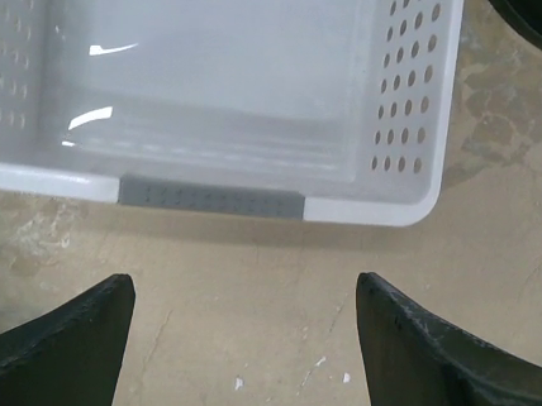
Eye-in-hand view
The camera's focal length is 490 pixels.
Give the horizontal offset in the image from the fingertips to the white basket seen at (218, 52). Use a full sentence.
The left/right displacement of the white basket seen at (218, 52) relative to the tool tip is 0.8 in to the left.
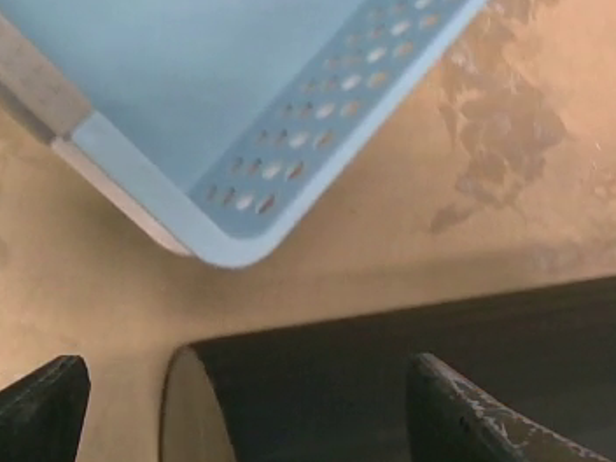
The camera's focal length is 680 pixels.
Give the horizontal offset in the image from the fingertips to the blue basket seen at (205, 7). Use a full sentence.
The left/right displacement of the blue basket seen at (205, 7) relative to the tool tip is 0.9 in to the left.
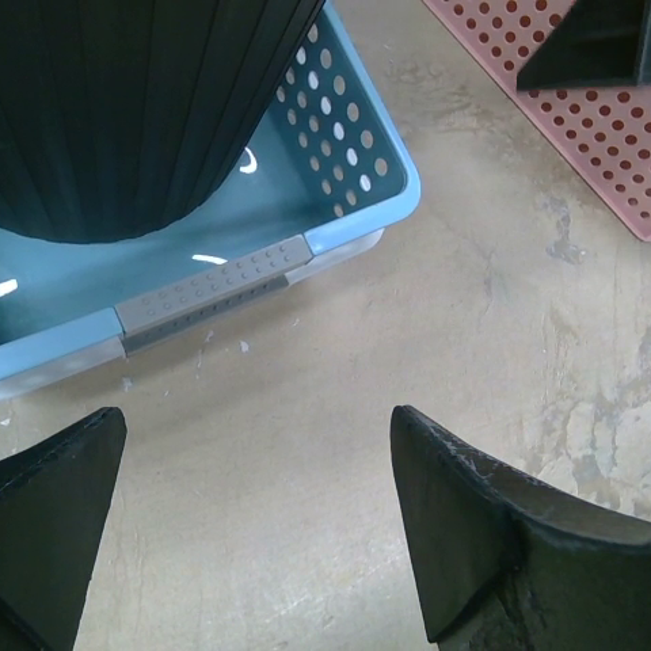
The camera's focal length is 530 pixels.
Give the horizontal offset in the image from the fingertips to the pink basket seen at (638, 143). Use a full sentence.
The left/right displacement of the pink basket seen at (638, 143) relative to the tool tip is 10.7 in to the right.
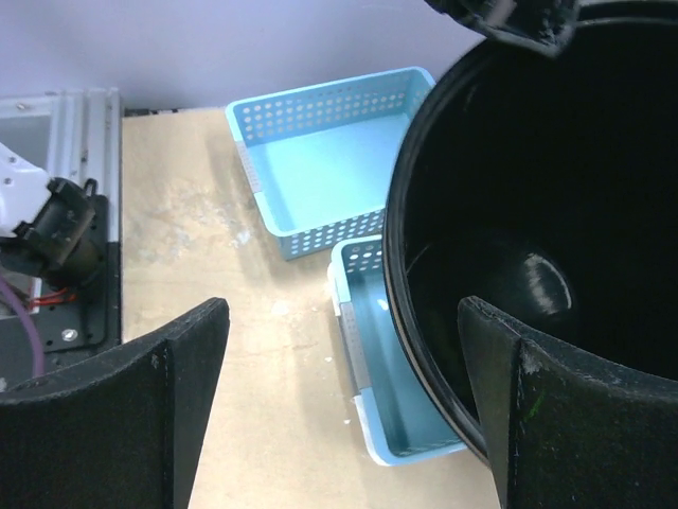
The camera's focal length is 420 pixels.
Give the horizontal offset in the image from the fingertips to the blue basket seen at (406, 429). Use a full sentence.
The left/right displacement of the blue basket seen at (406, 429) relative to the tool tip is 2.5 in to the right.
